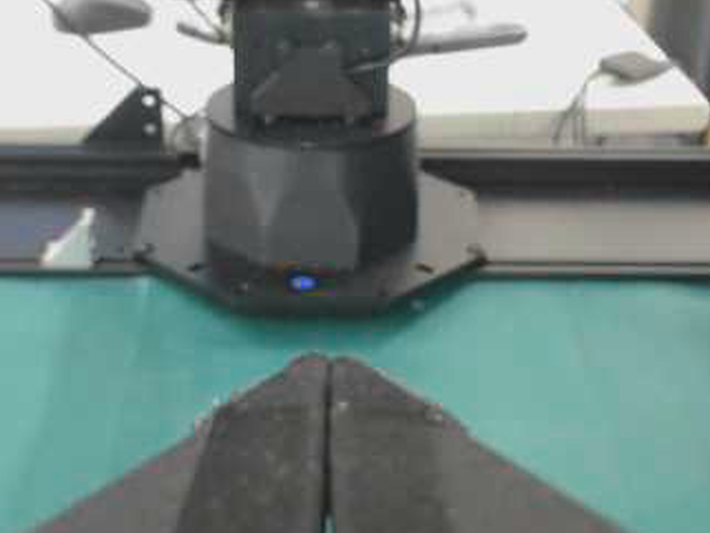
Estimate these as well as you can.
Operator: I'm trying to figure out if the point at (x=275, y=295) or the point at (x=120, y=21) is closer to the camera. Which?
Robot: point at (x=275, y=295)
Operator: Quick one: depth of the point at (x=467, y=193)? I need it in cm. Round it. Digits only.
Robot: 90
Operator: Say the depth of the point at (x=390, y=202). I need it in cm. Round it. Digits only.
Robot: 80
Operator: From the camera, how far is the point at (x=308, y=5)? I need it in cm. Round it. Digits only.
Robot: 75
Operator: What's the range from the camera to the point at (x=370, y=140)? I need it in cm. Round it. Digits only.
Robot: 77
Operator: What's the z-distance of the point at (x=21, y=63) from the camera? I need it in cm. Round it. Digits only.
Robot: 117
